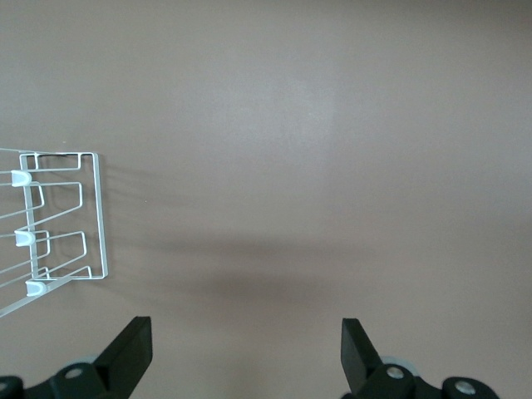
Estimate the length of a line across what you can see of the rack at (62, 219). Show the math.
True size ≈ 24.2 cm
Edge pixels: (54, 152), (54, 289)
Size in the image = 289 - 152 = 137 px
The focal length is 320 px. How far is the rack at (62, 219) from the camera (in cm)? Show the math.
Depth = focal length * true size / size in the image = 320 * 24.2 / 137 = 56.5 cm
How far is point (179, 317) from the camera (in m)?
0.599
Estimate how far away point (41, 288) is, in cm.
42.9
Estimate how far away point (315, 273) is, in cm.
58.5
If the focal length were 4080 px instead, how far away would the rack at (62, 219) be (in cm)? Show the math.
Depth = focal length * true size / size in the image = 4080 * 24.2 / 137 = 720.7 cm
